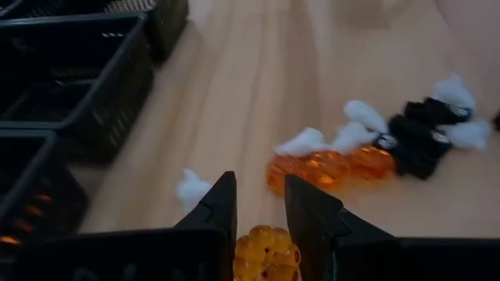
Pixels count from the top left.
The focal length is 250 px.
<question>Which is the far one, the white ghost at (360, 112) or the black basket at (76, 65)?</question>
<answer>The black basket</answer>
